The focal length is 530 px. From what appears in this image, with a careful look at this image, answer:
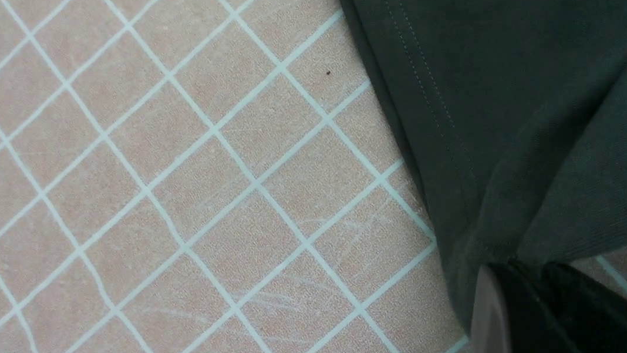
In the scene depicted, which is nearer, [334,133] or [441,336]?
[441,336]

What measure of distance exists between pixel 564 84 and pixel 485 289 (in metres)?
0.151

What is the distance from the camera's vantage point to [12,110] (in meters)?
0.303

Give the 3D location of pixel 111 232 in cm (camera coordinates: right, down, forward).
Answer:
(-10.5, 2.9, 28.0)

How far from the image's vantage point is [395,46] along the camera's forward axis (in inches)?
9.99

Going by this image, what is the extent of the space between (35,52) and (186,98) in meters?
0.098

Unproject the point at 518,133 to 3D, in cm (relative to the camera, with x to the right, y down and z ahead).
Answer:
(8.5, -1.8, 21.8)

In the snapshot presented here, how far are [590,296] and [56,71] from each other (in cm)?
29.2

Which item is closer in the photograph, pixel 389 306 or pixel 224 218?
pixel 389 306

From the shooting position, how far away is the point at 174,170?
0.908ft

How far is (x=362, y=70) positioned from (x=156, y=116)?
0.111 metres

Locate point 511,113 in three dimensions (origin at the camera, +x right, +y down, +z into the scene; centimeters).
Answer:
(8.8, -2.8, 23.4)

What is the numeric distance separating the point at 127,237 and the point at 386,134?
143mm

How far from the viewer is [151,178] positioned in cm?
27.9

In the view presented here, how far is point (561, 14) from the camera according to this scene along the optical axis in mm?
234

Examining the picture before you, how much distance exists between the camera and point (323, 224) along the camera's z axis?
0.256 metres

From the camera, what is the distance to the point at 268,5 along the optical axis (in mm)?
277

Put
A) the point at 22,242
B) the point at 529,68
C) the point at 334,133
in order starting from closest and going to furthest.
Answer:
the point at 529,68 → the point at 334,133 → the point at 22,242

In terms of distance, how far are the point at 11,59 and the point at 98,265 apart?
13.2cm

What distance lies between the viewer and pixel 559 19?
234 mm

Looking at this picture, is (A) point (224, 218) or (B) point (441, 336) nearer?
(B) point (441, 336)

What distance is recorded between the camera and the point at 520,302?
3.86 inches

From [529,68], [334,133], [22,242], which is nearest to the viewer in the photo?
[529,68]
